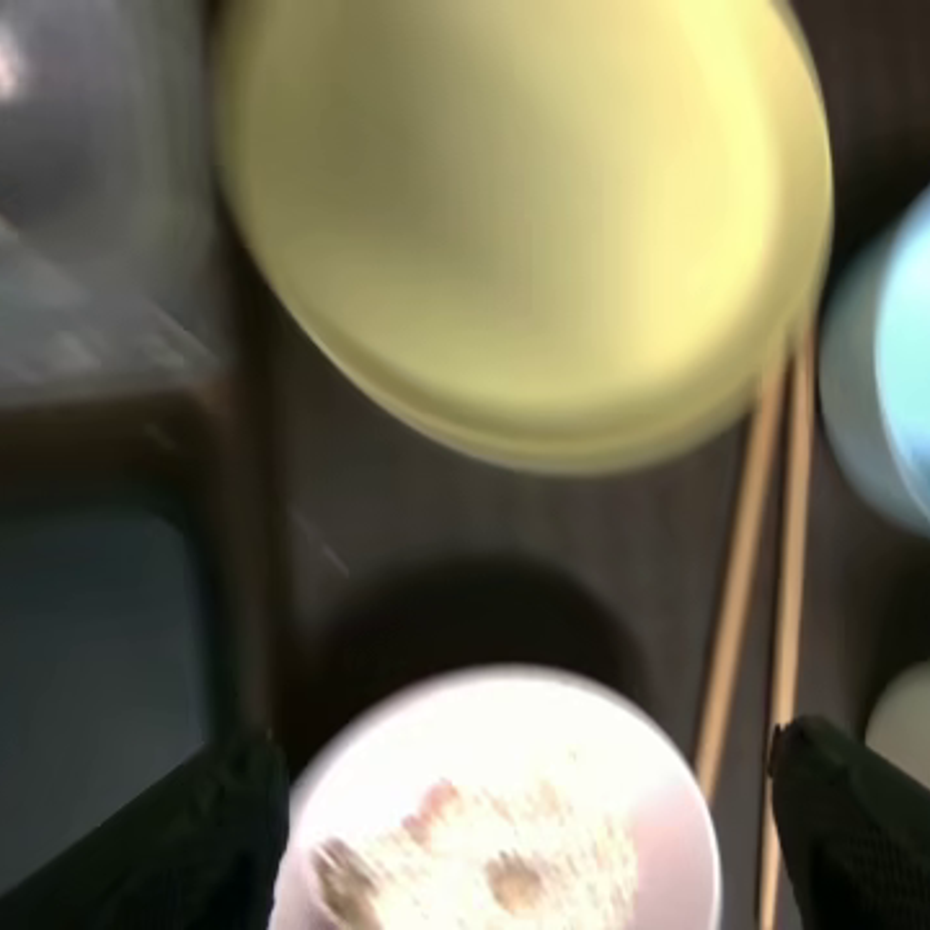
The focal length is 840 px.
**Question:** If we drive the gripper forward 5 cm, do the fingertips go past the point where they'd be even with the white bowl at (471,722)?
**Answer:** no

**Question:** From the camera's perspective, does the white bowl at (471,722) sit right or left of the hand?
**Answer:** left

